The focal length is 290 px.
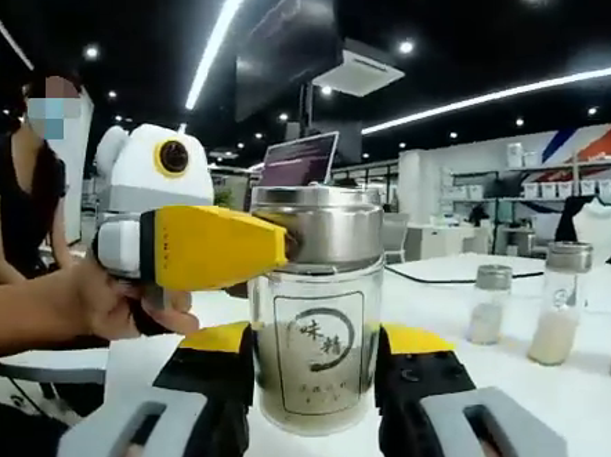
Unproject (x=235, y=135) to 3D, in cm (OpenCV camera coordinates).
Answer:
(-139.7, -180.8, 546.1)

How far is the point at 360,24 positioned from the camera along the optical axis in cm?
250.4

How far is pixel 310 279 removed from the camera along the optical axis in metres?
0.08

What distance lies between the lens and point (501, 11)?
1.79 m

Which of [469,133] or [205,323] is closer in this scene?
[205,323]

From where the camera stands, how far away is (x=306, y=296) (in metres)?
0.08

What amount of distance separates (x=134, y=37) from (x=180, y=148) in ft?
12.95

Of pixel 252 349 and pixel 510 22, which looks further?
pixel 510 22

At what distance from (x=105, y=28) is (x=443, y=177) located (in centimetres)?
622.5

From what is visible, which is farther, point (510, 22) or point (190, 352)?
point (510, 22)

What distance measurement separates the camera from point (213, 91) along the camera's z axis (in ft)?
14.12

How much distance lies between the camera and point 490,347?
26.6 cm

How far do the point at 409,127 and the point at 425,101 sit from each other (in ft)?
4.11

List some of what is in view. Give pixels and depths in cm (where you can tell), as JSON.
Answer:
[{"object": "white table", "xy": [596, 443]}, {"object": "seasoning bottle", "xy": [318, 307], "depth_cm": 8.4}]

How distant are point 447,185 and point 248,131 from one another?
13.426 feet

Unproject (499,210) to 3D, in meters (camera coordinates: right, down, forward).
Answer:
(2.536, -0.168, 3.216)

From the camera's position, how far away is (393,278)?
2.160 feet

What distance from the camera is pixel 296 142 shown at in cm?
88.8
